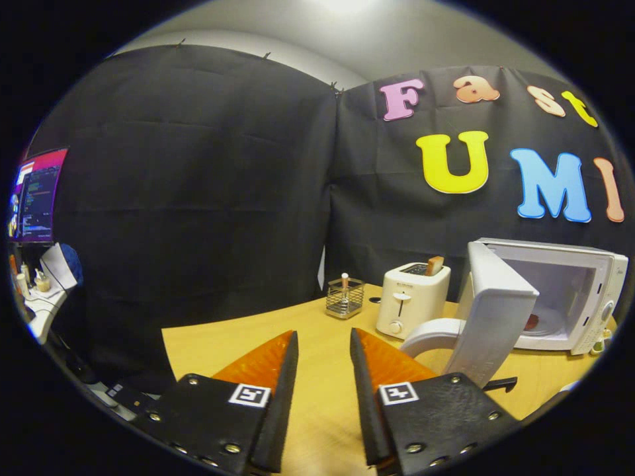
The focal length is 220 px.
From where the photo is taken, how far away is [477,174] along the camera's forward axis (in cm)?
60.6

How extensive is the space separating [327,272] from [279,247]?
31.4 cm

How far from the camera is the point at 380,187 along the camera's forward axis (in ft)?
2.969

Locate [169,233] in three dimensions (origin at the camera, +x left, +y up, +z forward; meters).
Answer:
(0.523, 0.023, 0.635)

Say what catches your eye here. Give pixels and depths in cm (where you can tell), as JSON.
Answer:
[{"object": "white toaster", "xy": [412, 299], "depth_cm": 37.8}, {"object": "wooden table", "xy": [239, 343], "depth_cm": 38.9}, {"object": "small wire basket", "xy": [345, 299]}, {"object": "microwave", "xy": [583, 291]}]

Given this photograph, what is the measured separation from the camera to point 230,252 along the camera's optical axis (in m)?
0.784

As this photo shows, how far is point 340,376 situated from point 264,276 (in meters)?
0.647

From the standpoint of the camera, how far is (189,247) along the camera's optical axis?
68.5 centimetres

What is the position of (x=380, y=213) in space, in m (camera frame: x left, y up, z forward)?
(-0.271, 0.121, 0.901)

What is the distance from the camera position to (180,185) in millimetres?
646

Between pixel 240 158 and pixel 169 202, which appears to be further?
pixel 240 158

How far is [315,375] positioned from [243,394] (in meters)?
0.299

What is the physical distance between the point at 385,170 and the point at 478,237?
513 millimetres

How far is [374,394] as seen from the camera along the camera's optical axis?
6.7 centimetres

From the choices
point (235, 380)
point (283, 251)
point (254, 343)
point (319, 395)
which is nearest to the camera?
point (235, 380)

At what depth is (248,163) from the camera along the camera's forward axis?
79.9 centimetres

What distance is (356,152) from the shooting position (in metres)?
1.007

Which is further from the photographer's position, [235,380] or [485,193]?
[485,193]
